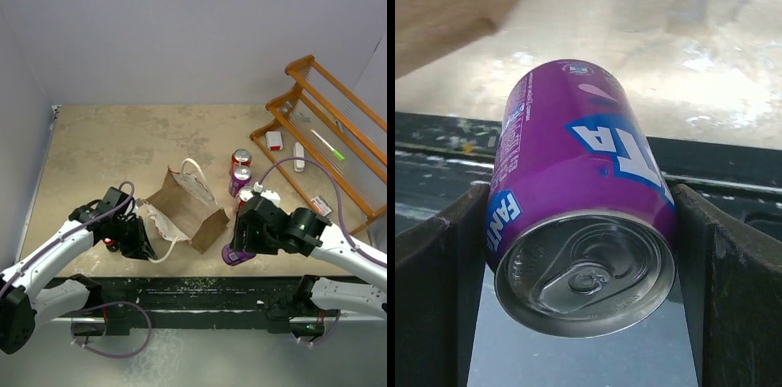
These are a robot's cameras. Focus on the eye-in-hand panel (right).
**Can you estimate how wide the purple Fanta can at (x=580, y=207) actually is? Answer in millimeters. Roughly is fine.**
about 58mm

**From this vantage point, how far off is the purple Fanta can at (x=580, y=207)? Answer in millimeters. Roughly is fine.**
about 106mm

